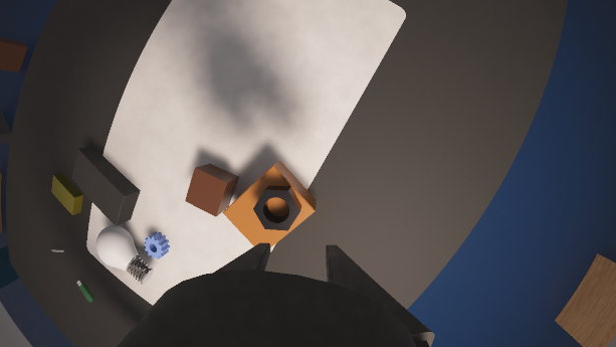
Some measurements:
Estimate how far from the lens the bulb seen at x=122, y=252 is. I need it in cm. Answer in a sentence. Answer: The photo places the bulb seen at x=122, y=252 at a depth of 22.7 centimetres.
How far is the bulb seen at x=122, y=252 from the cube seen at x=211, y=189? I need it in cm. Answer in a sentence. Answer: As the crow flies, the bulb seen at x=122, y=252 to the cube seen at x=211, y=189 is 15.0 centimetres.
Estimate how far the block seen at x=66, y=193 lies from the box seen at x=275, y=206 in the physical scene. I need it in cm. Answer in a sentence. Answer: The real-world distance between the box seen at x=275, y=206 and the block seen at x=66, y=193 is approximately 32.1 centimetres.
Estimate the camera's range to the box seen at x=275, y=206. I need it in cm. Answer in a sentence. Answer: Looking through the camera, the box seen at x=275, y=206 is about 20.9 centimetres away.
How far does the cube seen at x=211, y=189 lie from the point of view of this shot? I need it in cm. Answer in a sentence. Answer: The depth at the cube seen at x=211, y=189 is 21.3 centimetres.
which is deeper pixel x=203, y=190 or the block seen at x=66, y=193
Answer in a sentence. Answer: Of pixel x=203, y=190 and the block seen at x=66, y=193, the one sitting further away is the block seen at x=66, y=193.
